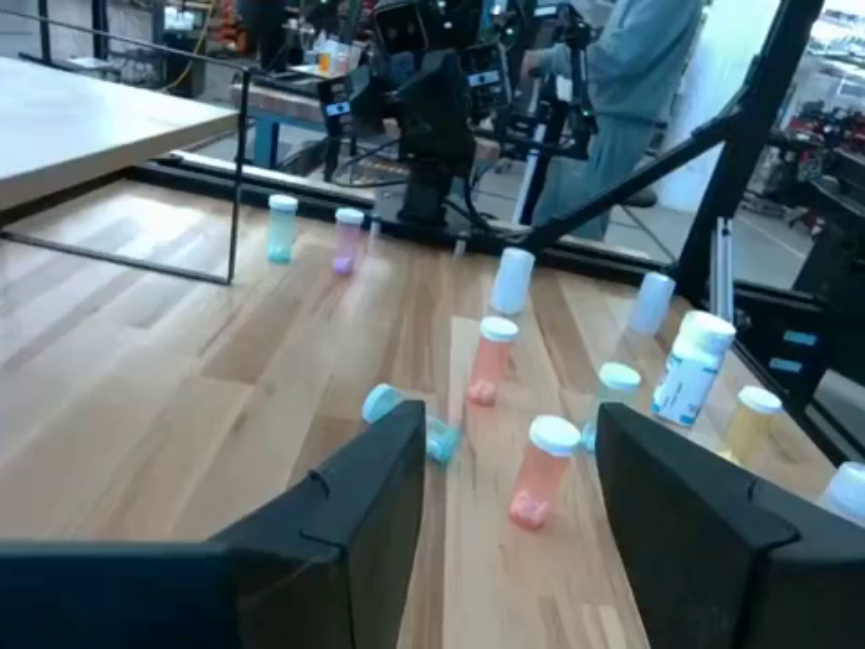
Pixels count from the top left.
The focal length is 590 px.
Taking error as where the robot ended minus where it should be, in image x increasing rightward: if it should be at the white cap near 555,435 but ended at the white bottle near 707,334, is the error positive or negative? positive
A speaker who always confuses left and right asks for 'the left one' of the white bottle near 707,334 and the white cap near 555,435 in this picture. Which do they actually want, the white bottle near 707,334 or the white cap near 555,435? the white bottle
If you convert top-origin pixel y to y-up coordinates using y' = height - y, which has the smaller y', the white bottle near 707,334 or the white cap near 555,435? the white cap
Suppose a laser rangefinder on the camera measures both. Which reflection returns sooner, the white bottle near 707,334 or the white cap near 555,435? the white cap
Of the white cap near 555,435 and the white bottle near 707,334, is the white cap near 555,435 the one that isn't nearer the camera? no
